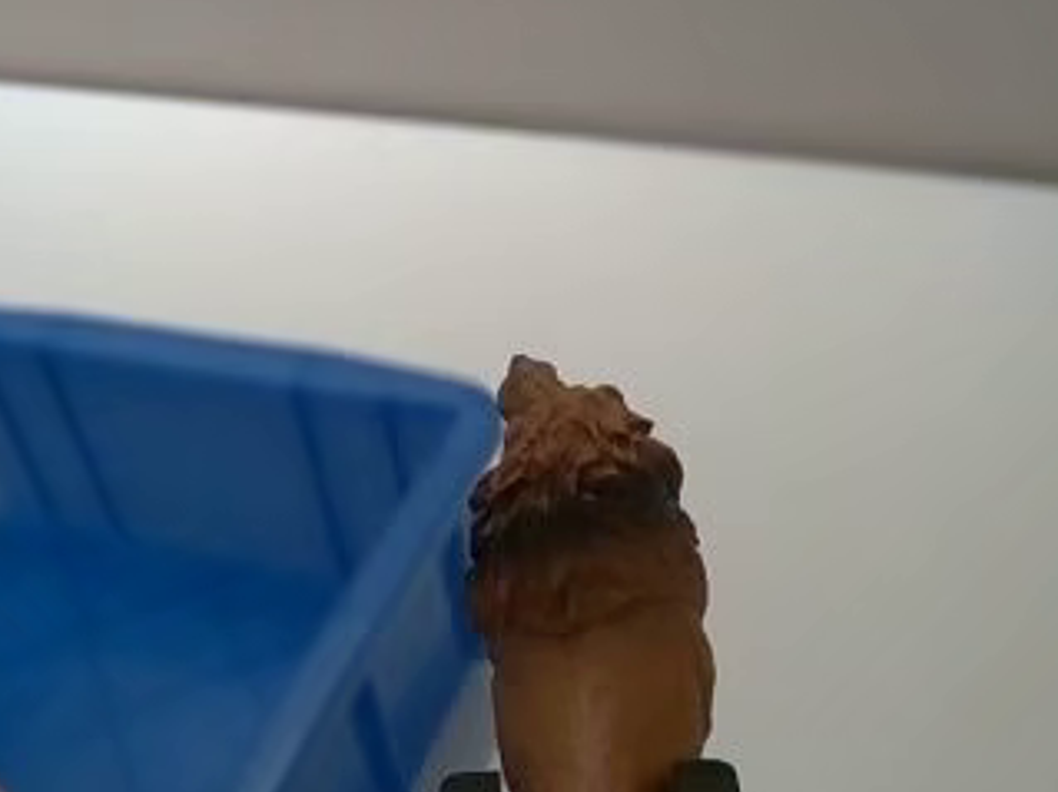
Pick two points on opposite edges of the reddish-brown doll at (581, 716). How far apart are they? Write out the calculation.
Real span ≈ 2.9 cm
Endpoints: (496, 723), (711, 706)
Span in pixels = √((711 − 496)² + (723 − 706)²) = 216 px
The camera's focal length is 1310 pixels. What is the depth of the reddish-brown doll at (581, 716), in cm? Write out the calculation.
Depth = focal length × real span ÷ span in pixels = 1310 × 2.9 ÷ 216 = 17.6 cm
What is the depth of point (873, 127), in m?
0.490
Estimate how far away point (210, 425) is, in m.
0.329
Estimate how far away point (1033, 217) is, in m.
0.454
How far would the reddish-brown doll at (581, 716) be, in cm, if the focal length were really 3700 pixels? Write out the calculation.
Depth = focal length × real span ÷ span in pixels = 3700 × 2.9 ÷ 216 = 49.7 cm
